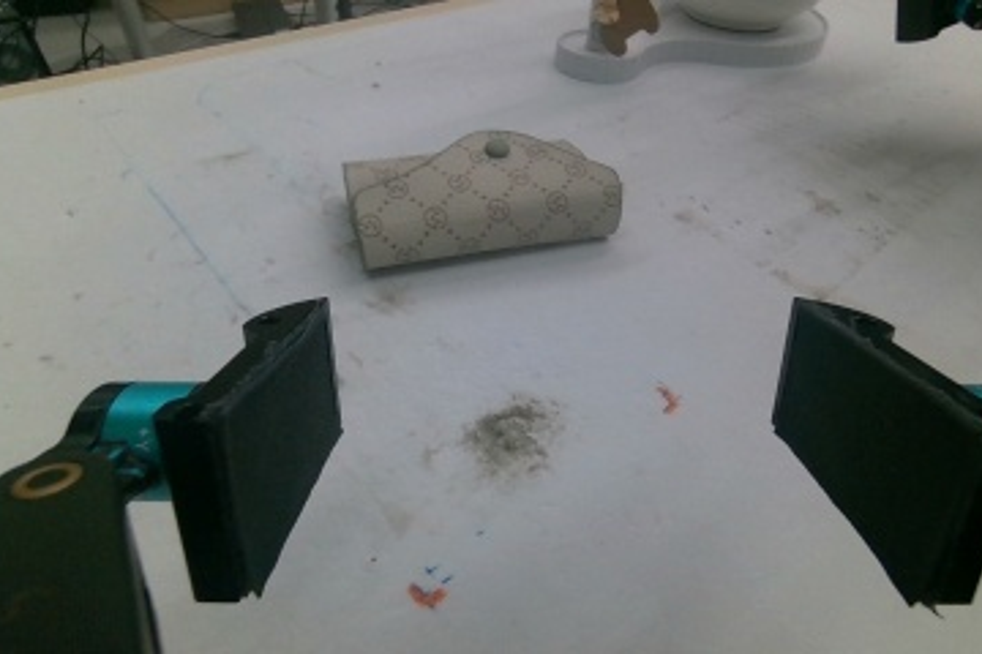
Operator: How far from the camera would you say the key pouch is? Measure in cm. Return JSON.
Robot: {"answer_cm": 22.9}
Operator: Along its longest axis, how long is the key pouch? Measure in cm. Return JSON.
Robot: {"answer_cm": 10.8}
